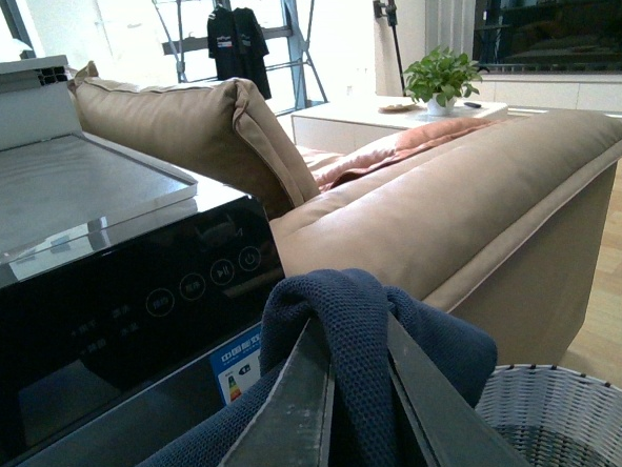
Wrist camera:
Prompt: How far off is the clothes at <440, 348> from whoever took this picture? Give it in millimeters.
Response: 112 mm

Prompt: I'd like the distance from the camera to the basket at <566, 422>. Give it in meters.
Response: 0.638 m

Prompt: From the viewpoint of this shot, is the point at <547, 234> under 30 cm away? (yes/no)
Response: No

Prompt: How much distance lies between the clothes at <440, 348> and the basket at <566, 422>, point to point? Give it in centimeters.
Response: 68.2 cm

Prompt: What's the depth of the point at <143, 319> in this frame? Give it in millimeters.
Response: 259 mm

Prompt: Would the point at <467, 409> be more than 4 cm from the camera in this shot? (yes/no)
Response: Yes

